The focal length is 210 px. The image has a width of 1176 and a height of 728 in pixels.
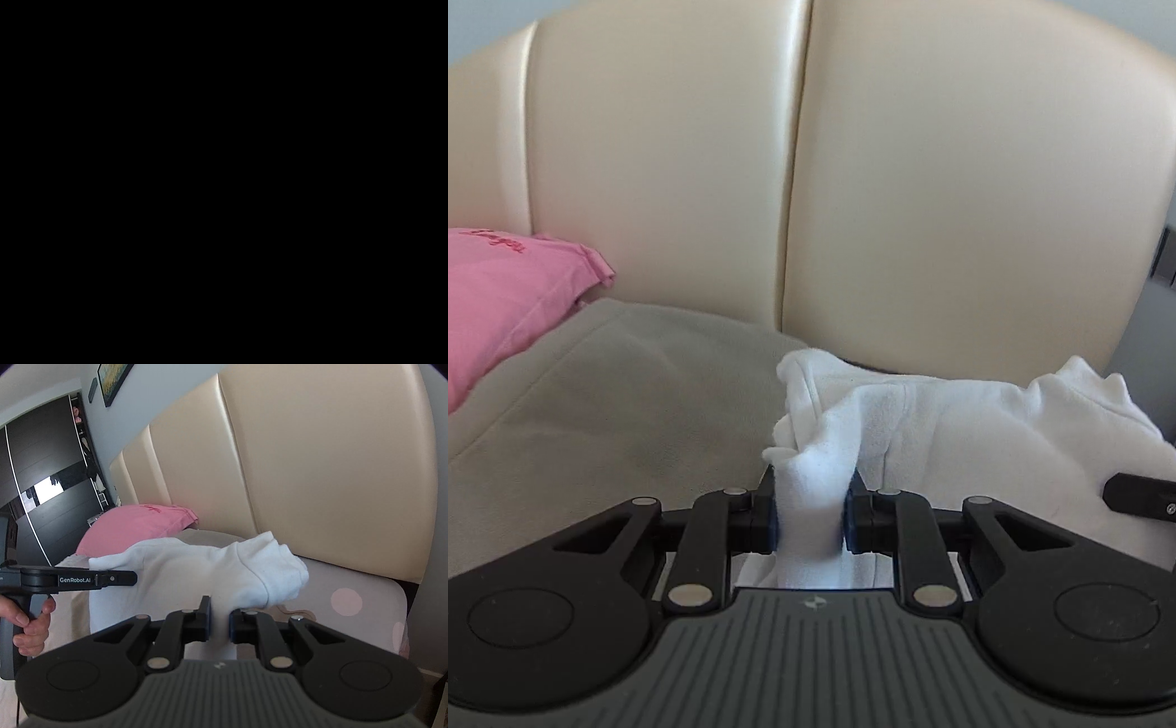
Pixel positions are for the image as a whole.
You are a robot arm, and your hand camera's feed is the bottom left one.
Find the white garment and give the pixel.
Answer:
[196,568]

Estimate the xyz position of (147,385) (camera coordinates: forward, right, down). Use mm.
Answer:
(760, -363, -838)

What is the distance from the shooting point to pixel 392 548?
1.052ft

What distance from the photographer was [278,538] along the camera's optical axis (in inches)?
22.17

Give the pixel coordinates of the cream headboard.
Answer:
[321, 476]

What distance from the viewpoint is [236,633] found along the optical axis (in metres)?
0.094

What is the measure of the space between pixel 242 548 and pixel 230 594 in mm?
40

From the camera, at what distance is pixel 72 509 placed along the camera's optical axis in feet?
6.410

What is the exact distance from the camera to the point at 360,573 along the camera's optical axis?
0.409m

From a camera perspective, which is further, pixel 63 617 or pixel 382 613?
pixel 63 617

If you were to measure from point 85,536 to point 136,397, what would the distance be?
2.758 ft

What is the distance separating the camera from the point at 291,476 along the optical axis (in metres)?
0.429

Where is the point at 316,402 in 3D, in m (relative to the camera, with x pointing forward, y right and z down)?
(0.290, 0.181, -0.283)

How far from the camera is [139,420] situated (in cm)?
95.9

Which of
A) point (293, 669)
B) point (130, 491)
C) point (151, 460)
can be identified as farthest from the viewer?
point (130, 491)

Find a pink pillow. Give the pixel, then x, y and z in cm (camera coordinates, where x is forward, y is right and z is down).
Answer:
[134,529], at (75.1, -32.2, -8.9)

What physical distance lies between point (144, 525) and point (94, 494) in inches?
74.40

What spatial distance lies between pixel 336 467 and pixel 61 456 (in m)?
2.638

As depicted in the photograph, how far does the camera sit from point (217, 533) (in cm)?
64.0

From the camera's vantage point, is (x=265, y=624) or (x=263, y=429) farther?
(x=263, y=429)
